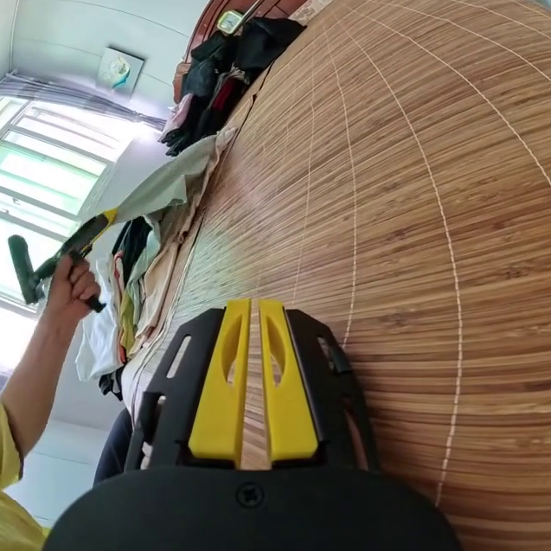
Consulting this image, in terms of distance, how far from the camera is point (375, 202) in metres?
0.17

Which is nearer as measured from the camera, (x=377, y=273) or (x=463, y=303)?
(x=463, y=303)

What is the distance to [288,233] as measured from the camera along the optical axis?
0.25 metres

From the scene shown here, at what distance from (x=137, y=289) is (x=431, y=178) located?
742 mm

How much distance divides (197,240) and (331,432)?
520 mm

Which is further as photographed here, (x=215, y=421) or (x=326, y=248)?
(x=326, y=248)

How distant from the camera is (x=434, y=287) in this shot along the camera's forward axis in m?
0.11

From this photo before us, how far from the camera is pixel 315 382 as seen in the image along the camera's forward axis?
7.4cm

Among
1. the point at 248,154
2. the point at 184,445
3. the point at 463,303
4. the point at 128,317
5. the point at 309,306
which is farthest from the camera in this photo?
the point at 128,317

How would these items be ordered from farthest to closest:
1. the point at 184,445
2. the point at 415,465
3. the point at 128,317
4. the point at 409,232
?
the point at 128,317, the point at 409,232, the point at 415,465, the point at 184,445

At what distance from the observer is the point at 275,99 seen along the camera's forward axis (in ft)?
1.88

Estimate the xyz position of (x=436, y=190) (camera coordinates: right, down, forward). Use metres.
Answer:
(0.103, -0.057, 0.135)

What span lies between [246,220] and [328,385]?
1.005 ft

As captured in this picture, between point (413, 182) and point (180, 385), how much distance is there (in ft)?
0.60

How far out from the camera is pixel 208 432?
56mm

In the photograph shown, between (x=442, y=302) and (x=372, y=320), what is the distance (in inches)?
1.57

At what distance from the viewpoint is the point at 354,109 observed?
255 mm

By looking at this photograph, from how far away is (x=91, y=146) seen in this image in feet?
6.62

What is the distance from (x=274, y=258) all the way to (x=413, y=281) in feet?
0.48

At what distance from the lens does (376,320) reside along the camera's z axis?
0.13m

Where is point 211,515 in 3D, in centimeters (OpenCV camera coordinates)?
(-1.2, 4.8, 3.3)

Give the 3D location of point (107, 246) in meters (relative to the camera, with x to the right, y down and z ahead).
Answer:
(-1.482, -0.310, 1.860)

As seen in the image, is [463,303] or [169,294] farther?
[169,294]
